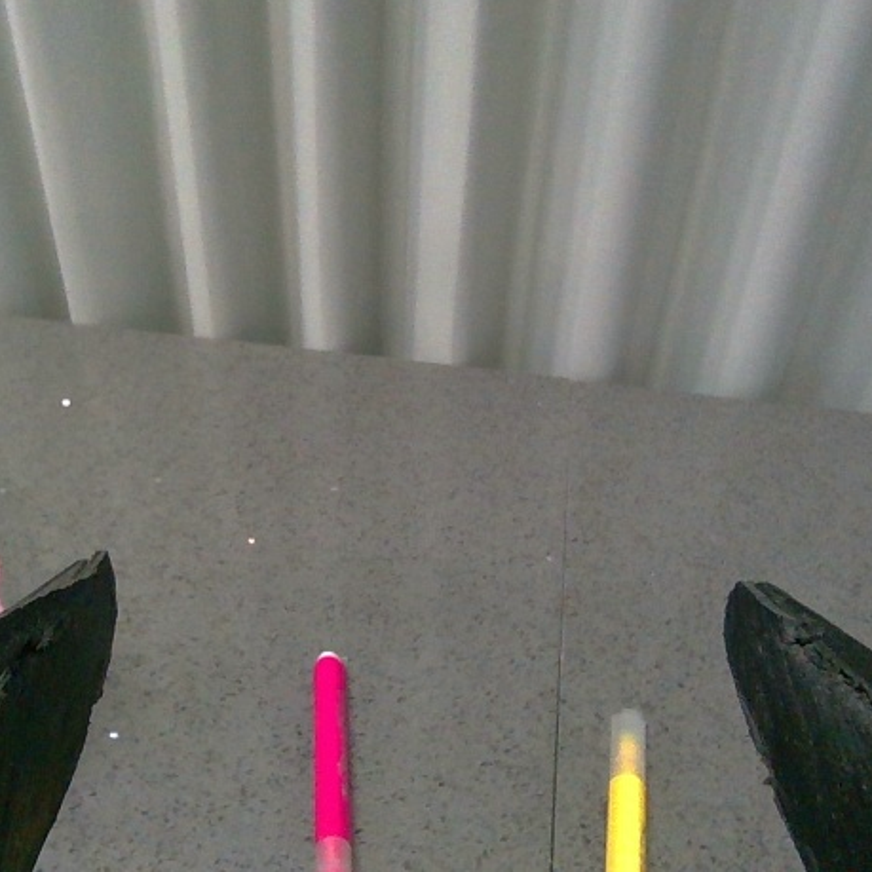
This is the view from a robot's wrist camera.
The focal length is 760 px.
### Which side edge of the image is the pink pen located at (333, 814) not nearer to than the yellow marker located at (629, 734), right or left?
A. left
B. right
B

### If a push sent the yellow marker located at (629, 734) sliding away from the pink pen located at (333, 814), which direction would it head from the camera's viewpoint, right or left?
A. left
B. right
B

